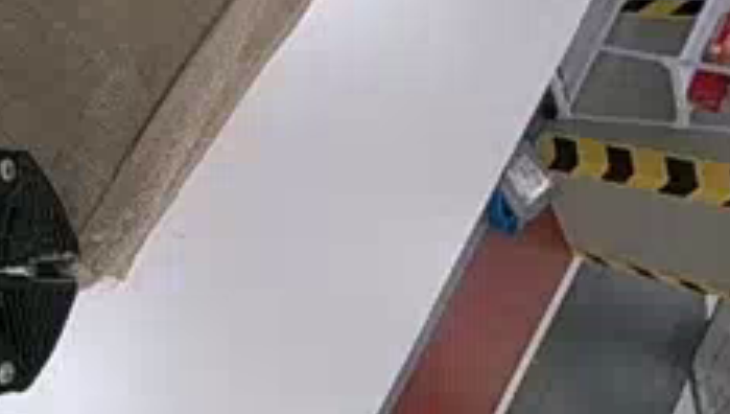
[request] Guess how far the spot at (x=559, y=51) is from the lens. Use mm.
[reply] The spot at (x=559, y=51) sits 633 mm from the camera.
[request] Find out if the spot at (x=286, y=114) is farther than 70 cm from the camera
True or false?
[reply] false
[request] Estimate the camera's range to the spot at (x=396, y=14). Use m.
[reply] The distance between the lens and the spot at (x=396, y=14) is 0.448 m.
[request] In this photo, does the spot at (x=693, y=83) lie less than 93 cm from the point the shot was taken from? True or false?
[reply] false
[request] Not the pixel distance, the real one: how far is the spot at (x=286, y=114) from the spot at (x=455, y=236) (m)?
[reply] The direct distance between the spot at (x=286, y=114) and the spot at (x=455, y=236) works out to 0.230 m.
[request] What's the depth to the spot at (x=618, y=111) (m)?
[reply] In this image, the depth of the spot at (x=618, y=111) is roughly 2.397 m.
